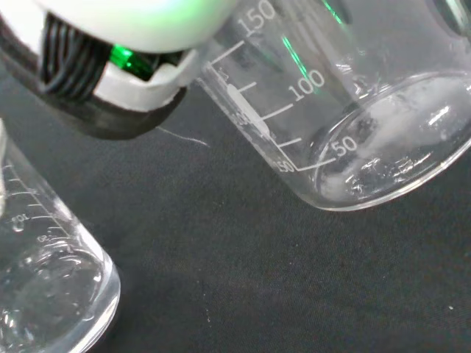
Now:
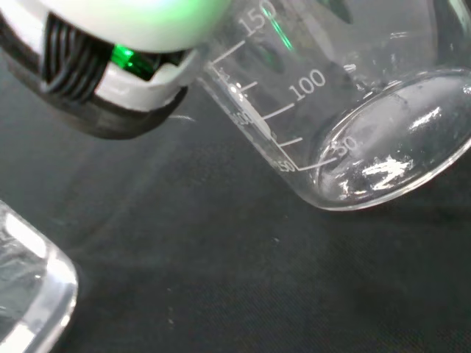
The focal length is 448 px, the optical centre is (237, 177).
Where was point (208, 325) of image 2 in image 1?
[240, 325]
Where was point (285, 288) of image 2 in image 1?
[300, 302]
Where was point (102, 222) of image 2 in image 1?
[132, 228]
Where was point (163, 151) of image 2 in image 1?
[182, 170]
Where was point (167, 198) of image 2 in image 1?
[192, 215]
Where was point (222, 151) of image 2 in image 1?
[238, 179]
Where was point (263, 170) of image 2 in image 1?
[276, 203]
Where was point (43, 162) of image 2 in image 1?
[57, 160]
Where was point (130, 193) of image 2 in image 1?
[155, 205]
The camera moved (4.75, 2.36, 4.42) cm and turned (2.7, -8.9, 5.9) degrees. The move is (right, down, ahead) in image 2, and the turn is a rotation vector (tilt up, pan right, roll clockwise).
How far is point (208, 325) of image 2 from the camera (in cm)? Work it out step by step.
Match in image 1: (240, 325)
Lens distortion: small
Corrected for the turn = (240, 325) rotated by (-2.7, 8.9, -5.9) degrees = (328, 347)
Shift in x = 328 - 208 = 120 px
Pixels from centre = 328 - 237 = 91 px
Depth = (focal length × move right - pixels from centre × move ahead) / shift = (448 × 4.75 - 91 × 4.42) / 120 = (2128 - 402.22) / 120 = 1725.78 / 120 = 14.4 cm
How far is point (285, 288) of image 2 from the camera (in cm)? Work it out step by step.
Match in image 1: (300, 302)
Lens distortion: small
Corrected for the turn = (300, 302) rotated by (-2.7, 8.9, -5.9) degrees = (389, 319)
Shift in x = 389 - 285 = 104 px
Pixels from centre = 389 - 237 = 152 px
Depth = (focal length × move right - pixels from centre × move ahead) / shift = (448 × 4.75 - 152 × 4.42) / 104 = (2128 - 671.84) / 104 = 1456.16 / 104 = 14.0 cm
